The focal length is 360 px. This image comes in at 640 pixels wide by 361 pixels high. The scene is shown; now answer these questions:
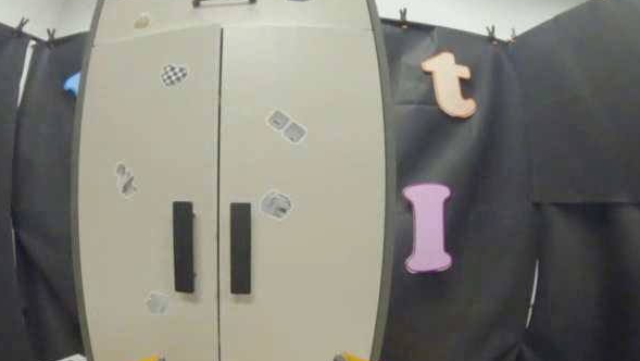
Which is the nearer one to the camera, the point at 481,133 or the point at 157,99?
the point at 157,99

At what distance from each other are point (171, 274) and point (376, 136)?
15.55 inches

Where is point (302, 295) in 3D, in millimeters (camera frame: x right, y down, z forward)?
(-21, 191, 490)

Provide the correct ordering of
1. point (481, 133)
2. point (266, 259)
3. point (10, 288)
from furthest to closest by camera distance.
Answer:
point (481, 133) → point (10, 288) → point (266, 259)

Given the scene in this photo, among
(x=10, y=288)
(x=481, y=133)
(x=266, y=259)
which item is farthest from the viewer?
(x=481, y=133)

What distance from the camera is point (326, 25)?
577mm

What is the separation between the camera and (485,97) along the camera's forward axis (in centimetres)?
118.7

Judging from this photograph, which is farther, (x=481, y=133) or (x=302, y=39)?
(x=481, y=133)

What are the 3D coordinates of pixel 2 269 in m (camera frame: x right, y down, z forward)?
(-1.012, 0.292, 0.739)

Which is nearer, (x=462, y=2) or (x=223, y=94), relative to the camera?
(x=223, y=94)

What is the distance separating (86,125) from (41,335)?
97.1cm

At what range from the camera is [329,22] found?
0.58m

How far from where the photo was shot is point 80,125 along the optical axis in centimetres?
48.5

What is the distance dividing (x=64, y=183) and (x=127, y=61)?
0.70 metres

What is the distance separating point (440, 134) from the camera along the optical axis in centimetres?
115.2

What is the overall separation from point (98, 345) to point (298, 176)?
475 mm

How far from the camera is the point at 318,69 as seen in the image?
0.53 meters

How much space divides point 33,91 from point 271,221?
114.3 centimetres

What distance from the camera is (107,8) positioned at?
52.9cm

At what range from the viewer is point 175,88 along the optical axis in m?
0.49

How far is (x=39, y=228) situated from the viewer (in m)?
0.87

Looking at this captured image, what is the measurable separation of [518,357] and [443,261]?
579 mm

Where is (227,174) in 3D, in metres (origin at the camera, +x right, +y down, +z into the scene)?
(-0.130, -0.011, 0.484)
